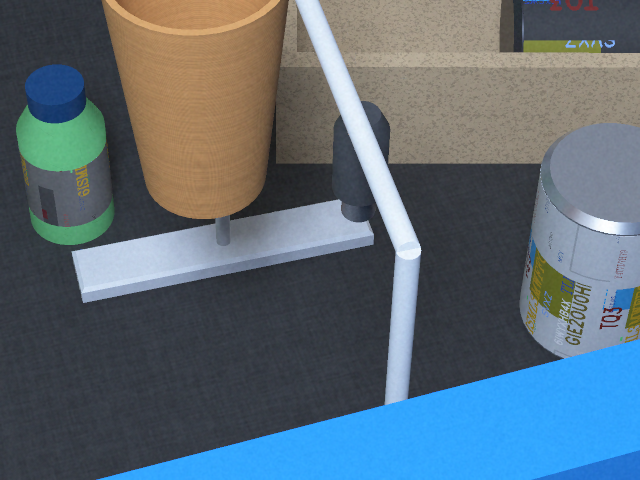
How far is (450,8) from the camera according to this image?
3.509ft

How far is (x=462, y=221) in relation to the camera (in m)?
0.96

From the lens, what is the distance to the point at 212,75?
0.63 meters

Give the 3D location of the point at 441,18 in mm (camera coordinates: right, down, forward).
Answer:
(75, -136, 1063)

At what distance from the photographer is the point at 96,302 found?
36.09 inches

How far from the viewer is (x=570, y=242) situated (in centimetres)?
82.9

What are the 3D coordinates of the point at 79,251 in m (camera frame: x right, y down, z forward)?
(-0.128, 0.006, 0.924)

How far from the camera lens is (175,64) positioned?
0.62 meters

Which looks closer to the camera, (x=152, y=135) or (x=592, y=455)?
(x=592, y=455)

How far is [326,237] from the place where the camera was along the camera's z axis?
933 millimetres

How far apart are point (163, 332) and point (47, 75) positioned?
0.478ft

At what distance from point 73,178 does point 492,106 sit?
0.23 metres

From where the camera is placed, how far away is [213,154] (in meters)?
0.66

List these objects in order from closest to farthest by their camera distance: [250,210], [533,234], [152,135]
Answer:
[152,135]
[533,234]
[250,210]

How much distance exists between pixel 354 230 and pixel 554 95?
13.3 cm

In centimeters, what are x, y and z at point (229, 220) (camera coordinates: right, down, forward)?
(-4.8, -1.0, 91.6)

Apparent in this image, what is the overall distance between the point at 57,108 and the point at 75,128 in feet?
0.06

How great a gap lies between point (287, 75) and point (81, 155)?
0.12 metres

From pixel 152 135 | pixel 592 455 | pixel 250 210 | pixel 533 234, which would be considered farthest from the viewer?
pixel 250 210

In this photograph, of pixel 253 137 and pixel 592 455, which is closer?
pixel 592 455

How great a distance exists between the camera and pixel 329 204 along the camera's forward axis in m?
0.95

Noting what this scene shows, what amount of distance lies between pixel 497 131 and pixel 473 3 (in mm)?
136

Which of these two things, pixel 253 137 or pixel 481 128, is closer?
pixel 253 137
